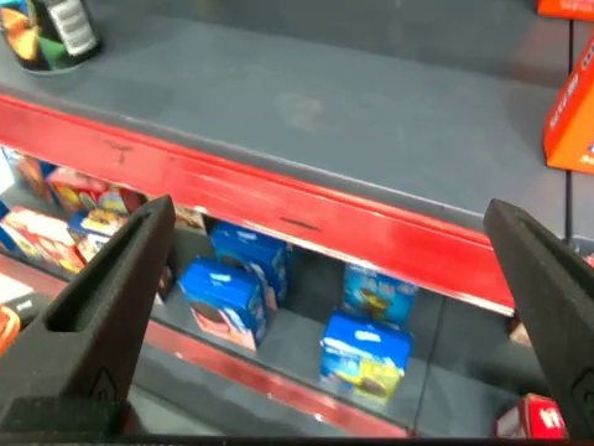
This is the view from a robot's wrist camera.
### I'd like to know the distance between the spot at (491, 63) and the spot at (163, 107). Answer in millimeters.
247 mm.

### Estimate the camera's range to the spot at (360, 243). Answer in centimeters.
24.3 cm.

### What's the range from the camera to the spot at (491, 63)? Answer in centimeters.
30.5 cm.

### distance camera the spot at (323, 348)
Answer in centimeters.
52.0 cm.

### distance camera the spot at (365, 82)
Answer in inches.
11.7 in.

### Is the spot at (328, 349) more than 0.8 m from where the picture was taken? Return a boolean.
False

